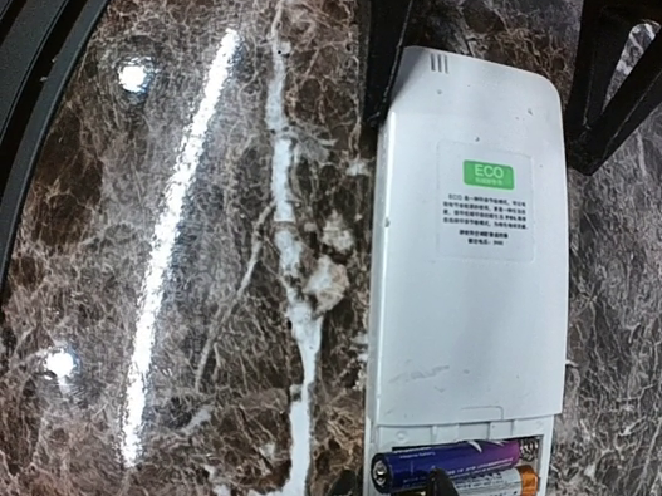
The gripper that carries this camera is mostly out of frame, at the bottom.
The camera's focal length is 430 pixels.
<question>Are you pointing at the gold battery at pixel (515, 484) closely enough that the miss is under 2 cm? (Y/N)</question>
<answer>N</answer>
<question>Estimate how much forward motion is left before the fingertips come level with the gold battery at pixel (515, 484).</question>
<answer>about 0.9 cm</answer>
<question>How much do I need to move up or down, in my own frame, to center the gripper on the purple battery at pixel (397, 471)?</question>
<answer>up: 0.2 cm</answer>
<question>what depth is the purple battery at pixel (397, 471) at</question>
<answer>about 9.6 cm</answer>
